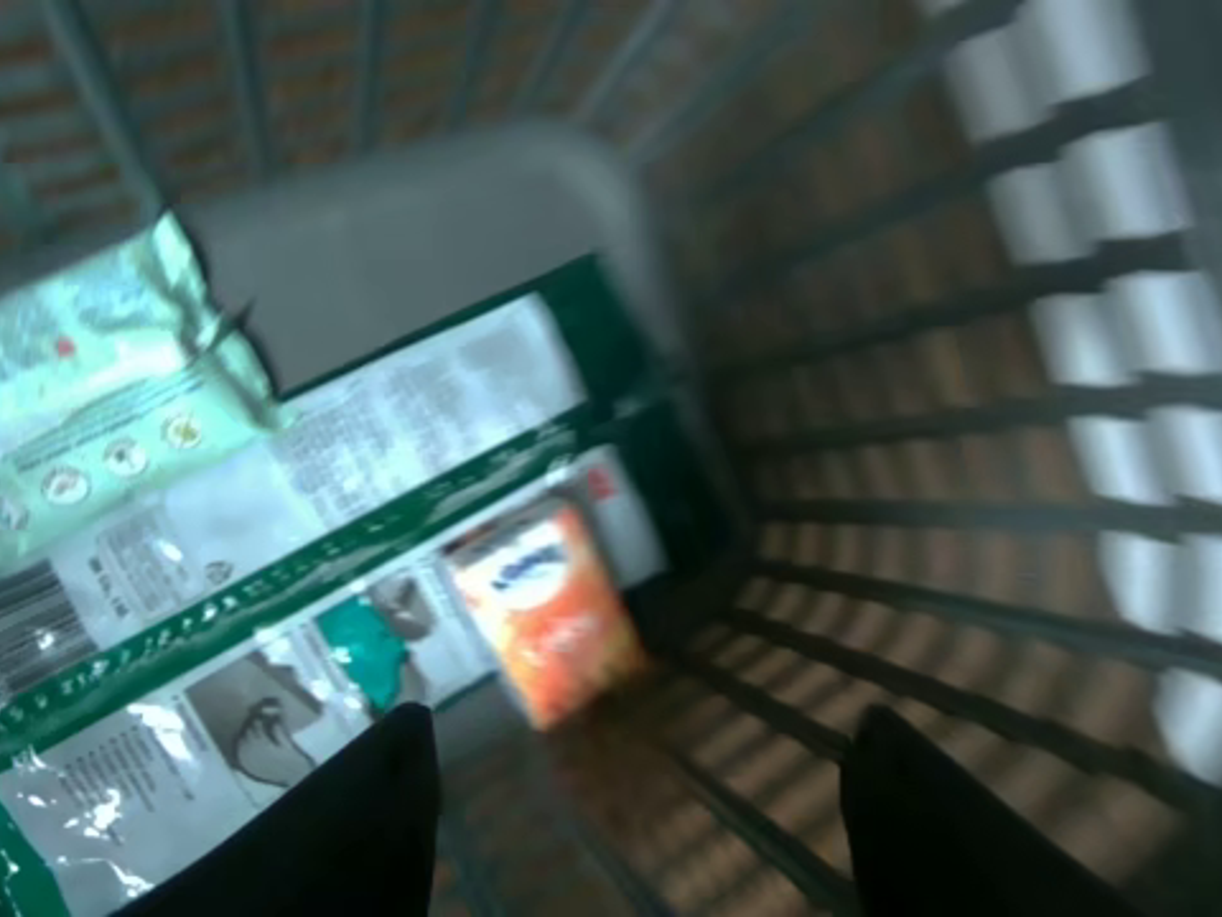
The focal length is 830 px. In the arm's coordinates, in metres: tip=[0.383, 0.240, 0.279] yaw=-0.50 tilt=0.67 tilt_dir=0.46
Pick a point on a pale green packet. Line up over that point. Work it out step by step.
Pale green packet: pixel (31, 411)
Spot straight below the gripper: (368, 592)
Error right in the picture: about -0.106 m
Error up in the picture: about 0.061 m
Picture right, in the arm's axes = (cos(yaw), sin(yaw)) = (cos(-0.50), sin(-0.50)) = (0.878, -0.479)
Picture up, in the arm's axes = (-sin(yaw), cos(yaw)) = (0.479, 0.878)
Move = error right * picture right + error up * picture up = -0.106 * (0.878, -0.479) + 0.061 * (0.479, 0.878) = (-0.064, 0.104) m
Target = tip + move = (0.383, 0.240) + (-0.064, 0.104) = (0.319, 0.344) m
Length of the move = sqrt((-0.064)^2 + 0.104^2) = 0.122 m
Lined up before moving (within 0.02 m)? 0.122 >= 0.02, so no
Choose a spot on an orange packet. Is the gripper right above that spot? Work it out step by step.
Orange packet: pixel (530, 569)
Spot straight below the gripper: (368, 592)
Error right in the picture: about 0.055 m
Error up in the picture: about 0.010 m
Picture right, in the arm's axes = (cos(yaw), sin(yaw)) = (cos(-0.50), sin(-0.50)) = (0.878, -0.479)
Picture up, in the arm's axes = (-sin(yaw), cos(yaw)) = (0.479, 0.878)
Move = error right * picture right + error up * picture up = 0.055 * (0.878, -0.479) + 0.010 * (0.479, 0.878) = (0.053, -0.018) m
Target = tip + move = (0.383, 0.240) + (0.053, -0.018) = (0.436, 0.222) m
Length of the move = sqrt(0.053^2 + (-0.018)^2) = 0.056 m
Lined up (within 0.02 m)? 0.056 >= 0.02, so no
